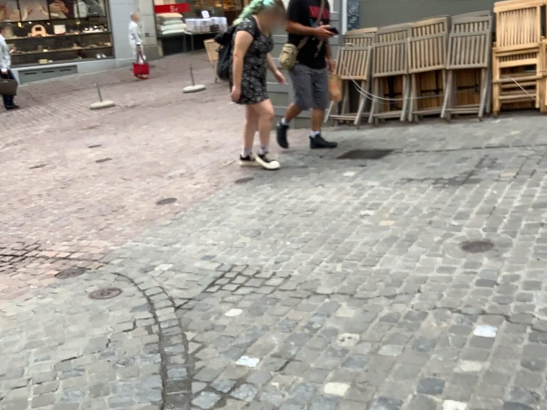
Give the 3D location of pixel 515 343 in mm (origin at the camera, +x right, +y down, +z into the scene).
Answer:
(961, 552, 2605)

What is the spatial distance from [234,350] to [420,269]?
113 cm

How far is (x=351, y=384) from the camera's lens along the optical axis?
8.23 ft

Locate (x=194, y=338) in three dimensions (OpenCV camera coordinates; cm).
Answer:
(-36, 60, 303)

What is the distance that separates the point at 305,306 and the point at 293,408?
87cm

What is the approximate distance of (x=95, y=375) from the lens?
2747mm

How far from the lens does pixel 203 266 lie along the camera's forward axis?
3977 millimetres

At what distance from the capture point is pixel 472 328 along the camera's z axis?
9.11 feet

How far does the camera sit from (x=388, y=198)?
4729 mm

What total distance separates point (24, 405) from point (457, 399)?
1.59 meters

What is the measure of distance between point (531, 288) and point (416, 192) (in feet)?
5.91

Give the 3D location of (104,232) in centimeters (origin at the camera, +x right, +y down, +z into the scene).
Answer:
(-125, 21, 500)

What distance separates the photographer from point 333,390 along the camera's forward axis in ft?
8.14

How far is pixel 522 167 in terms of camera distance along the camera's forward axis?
16.1 ft

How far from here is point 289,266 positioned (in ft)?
12.4

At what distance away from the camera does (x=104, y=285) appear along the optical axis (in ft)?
12.8
